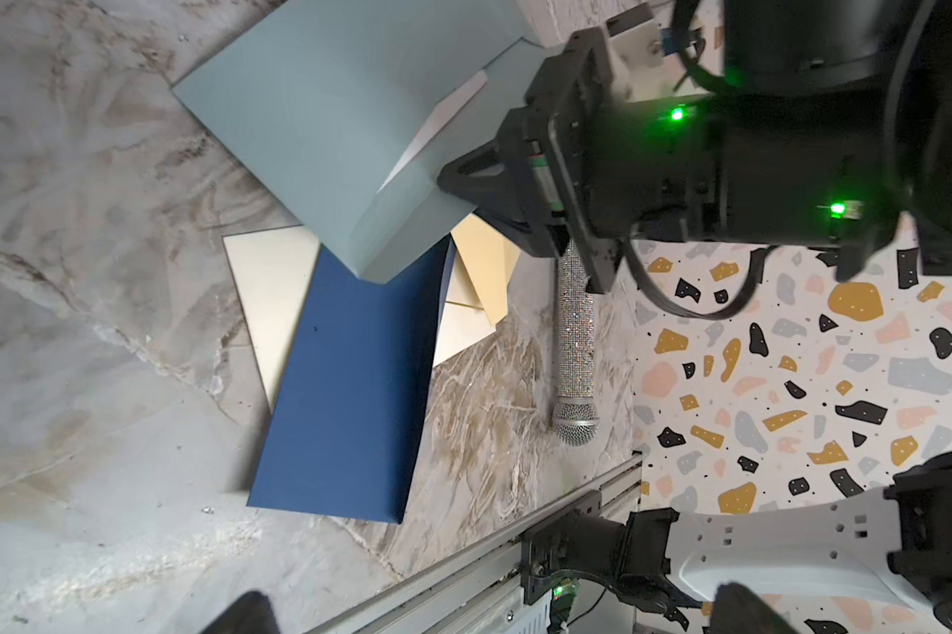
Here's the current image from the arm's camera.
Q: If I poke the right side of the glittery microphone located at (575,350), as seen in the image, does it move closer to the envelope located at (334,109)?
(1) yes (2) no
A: (1)
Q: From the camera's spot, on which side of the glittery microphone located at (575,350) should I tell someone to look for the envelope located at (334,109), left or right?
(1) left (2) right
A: (1)
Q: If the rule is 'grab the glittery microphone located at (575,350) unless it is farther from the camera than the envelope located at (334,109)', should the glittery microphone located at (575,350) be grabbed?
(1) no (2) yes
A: (1)
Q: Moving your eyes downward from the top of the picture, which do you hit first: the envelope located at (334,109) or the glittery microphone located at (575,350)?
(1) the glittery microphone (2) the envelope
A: (2)
